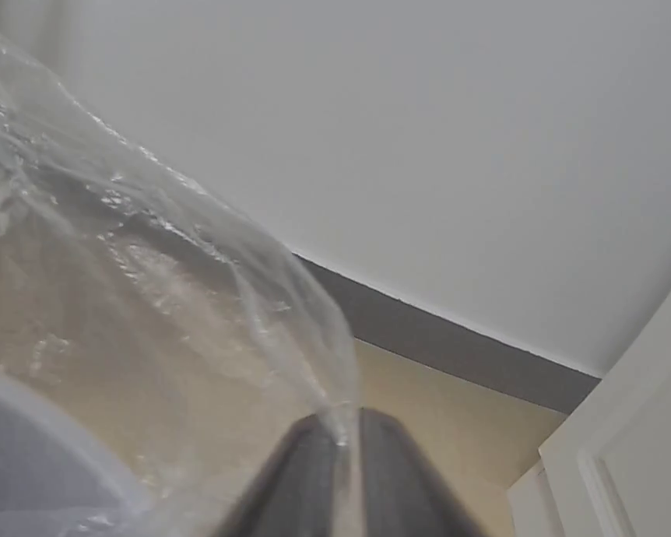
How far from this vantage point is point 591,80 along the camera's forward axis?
1.413 feet

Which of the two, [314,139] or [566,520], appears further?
[314,139]

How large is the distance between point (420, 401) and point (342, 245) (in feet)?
0.837

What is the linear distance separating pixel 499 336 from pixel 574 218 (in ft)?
0.713

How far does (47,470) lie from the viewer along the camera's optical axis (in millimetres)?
126

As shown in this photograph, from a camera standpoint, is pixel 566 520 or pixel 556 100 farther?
pixel 556 100

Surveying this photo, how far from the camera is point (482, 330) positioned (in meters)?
0.614

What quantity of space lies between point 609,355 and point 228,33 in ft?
2.577

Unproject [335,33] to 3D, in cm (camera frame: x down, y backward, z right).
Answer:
(-29.2, -44.8, 0.0)

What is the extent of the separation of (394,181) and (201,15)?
1.138 feet

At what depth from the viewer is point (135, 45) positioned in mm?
480

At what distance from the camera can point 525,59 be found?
433mm

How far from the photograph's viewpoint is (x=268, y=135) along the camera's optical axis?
0.518 m

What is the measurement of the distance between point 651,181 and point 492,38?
316mm

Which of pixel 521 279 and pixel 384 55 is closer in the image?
pixel 384 55

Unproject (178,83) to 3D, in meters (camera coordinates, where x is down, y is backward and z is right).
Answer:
(-0.251, -0.499, -0.221)

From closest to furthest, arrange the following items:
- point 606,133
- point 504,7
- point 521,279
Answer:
point 504,7
point 606,133
point 521,279

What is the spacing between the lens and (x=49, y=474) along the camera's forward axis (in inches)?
5.02

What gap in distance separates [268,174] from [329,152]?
0.306 ft

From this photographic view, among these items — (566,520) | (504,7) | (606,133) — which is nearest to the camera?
(566,520)

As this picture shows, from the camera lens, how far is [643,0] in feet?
1.210

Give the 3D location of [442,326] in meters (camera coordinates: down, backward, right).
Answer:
(0.092, -0.616, 0.165)

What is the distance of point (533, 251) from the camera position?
547 mm
